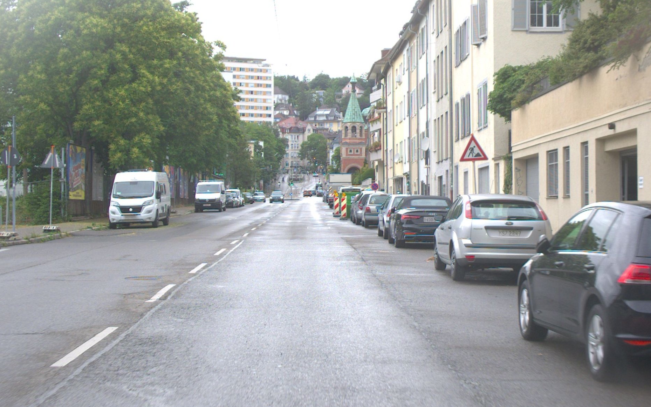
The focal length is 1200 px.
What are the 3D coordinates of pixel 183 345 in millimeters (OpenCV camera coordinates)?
(-1371, 1362, 11623)

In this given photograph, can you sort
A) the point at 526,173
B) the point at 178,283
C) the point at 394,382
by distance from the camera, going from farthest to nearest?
the point at 526,173 > the point at 178,283 > the point at 394,382

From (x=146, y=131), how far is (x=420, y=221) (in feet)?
90.8

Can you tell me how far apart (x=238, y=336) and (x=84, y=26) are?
45306 mm

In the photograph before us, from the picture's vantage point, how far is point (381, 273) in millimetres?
21723

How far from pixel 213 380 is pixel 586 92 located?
78.7 ft

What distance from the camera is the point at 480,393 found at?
899 cm

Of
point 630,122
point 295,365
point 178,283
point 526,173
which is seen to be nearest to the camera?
point 295,365

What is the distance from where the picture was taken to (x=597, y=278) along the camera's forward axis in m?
9.59

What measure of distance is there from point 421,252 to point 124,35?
31.6 meters

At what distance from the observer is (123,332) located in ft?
41.1

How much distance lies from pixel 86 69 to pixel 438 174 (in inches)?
1001

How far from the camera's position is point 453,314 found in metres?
14.6

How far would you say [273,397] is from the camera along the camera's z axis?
8.80 metres

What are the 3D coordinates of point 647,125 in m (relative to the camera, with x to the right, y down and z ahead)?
(6.95, -1.67, 25.93)

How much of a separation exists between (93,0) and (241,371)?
48.1m

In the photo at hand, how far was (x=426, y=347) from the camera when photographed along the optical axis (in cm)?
1164

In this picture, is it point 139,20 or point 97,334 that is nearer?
point 97,334

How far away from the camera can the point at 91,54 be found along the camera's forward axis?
179 ft

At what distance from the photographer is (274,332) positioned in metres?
12.6

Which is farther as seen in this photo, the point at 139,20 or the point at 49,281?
the point at 139,20

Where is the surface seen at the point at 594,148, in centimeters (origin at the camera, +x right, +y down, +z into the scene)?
(699, -143, 3127)

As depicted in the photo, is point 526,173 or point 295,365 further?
point 526,173
